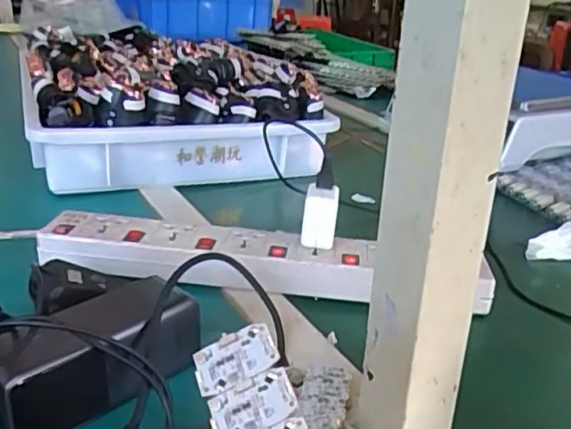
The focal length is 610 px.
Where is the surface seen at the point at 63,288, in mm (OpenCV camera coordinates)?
(-152, 50, 424)

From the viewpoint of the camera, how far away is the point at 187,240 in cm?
53.8

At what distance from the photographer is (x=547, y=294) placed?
589 millimetres

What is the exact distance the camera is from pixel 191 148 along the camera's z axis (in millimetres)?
735

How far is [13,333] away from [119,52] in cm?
74.3

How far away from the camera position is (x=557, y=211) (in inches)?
27.96

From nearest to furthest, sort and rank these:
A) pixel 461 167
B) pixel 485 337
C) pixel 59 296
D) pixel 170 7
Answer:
pixel 461 167 → pixel 59 296 → pixel 485 337 → pixel 170 7

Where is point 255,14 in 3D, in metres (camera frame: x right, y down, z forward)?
(-0.100, -0.672, 2.049)

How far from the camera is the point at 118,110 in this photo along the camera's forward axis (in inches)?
27.27

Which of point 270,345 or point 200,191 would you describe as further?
point 200,191

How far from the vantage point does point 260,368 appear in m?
0.21

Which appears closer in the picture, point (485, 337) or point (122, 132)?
point (485, 337)

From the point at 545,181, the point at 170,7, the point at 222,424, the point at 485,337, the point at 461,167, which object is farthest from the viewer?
the point at 170,7

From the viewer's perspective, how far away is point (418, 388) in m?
0.31

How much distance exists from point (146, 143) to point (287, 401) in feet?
1.81

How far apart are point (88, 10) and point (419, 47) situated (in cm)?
206.6

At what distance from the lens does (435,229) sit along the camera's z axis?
276mm

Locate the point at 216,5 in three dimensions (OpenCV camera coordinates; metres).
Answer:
(-0.220, -0.667, 1.947)

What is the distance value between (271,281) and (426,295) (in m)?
0.24

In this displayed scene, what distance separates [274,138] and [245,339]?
1.824 ft

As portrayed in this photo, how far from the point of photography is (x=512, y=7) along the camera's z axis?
0.25 m

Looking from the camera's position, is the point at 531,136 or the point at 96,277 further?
the point at 531,136
